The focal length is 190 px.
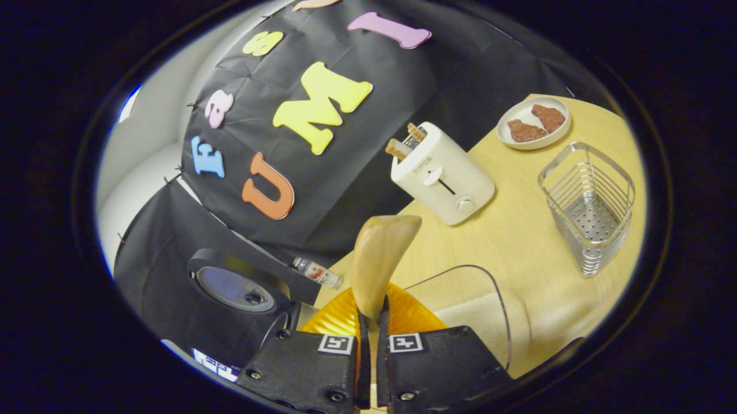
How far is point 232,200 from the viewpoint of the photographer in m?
0.831

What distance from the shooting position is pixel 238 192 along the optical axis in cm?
80.1

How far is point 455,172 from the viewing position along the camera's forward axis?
256mm

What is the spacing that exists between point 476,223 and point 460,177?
4.17 inches

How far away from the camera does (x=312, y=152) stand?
657mm

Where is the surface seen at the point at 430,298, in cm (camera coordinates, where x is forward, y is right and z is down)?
(26.6, 10.4, 16.7)

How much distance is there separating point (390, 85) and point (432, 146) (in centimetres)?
44.6

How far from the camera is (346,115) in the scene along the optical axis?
1.873 ft

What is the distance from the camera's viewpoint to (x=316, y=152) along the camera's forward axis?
65.4 centimetres

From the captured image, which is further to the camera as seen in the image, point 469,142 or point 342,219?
point 342,219

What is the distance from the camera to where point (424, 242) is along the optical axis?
401 mm

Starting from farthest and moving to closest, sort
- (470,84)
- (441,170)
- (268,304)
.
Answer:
(470,84) > (268,304) > (441,170)

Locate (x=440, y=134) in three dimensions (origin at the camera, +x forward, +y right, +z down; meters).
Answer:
(0.241, 0.107, -0.130)

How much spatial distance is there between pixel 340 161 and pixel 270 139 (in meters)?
0.344

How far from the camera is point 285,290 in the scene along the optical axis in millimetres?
295

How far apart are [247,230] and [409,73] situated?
1149 millimetres

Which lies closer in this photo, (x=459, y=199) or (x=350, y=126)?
(x=459, y=199)

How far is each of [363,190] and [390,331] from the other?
64.2 cm

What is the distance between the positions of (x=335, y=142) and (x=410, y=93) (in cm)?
33.6

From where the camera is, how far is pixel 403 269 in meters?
0.395

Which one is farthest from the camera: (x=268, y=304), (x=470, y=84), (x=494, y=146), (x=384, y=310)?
(x=470, y=84)

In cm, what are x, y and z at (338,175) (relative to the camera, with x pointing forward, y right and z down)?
(68.4, -11.5, -15.4)

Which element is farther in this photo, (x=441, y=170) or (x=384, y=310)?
(x=441, y=170)
